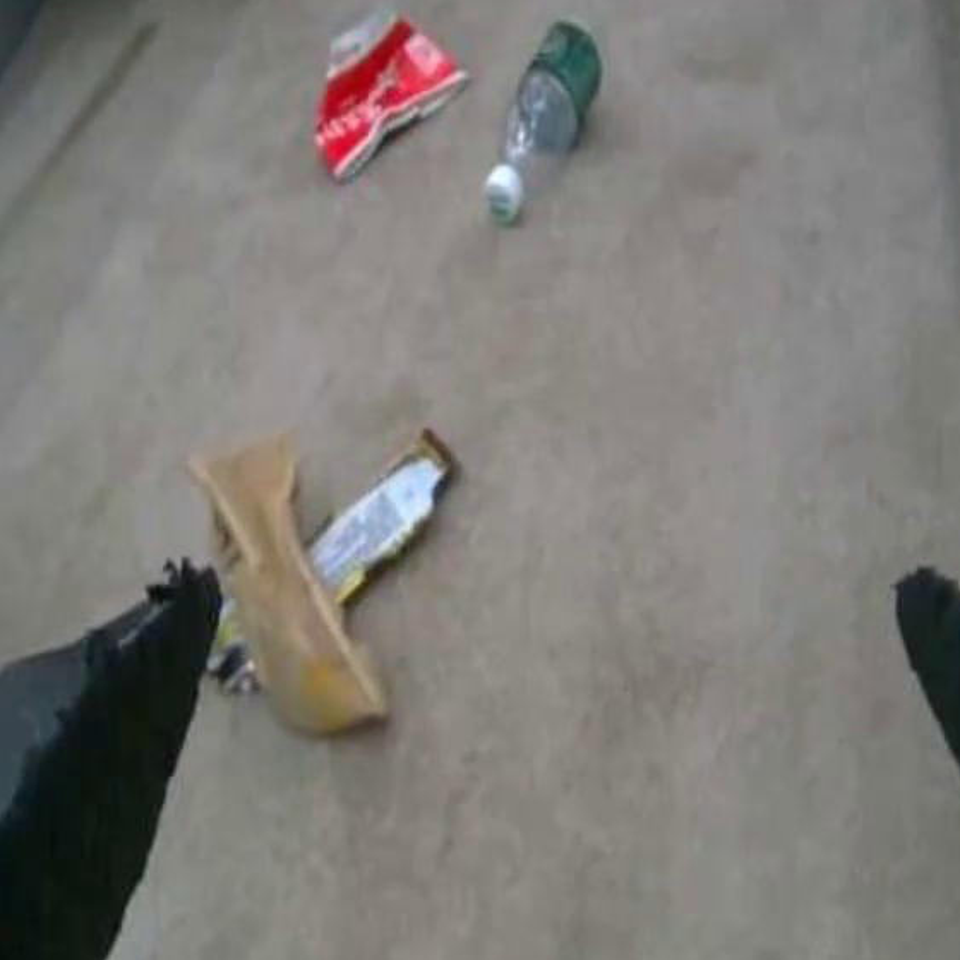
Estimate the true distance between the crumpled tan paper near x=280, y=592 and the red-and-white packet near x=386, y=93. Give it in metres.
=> Around 0.531 metres.
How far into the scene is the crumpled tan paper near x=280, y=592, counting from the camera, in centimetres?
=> I'd say 47.9 centimetres.
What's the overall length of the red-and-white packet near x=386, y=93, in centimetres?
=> It measures roughly 14.7 centimetres.
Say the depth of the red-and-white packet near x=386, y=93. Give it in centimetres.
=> Looks like 84.4 centimetres.
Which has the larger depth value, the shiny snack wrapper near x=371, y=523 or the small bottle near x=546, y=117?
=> The small bottle.
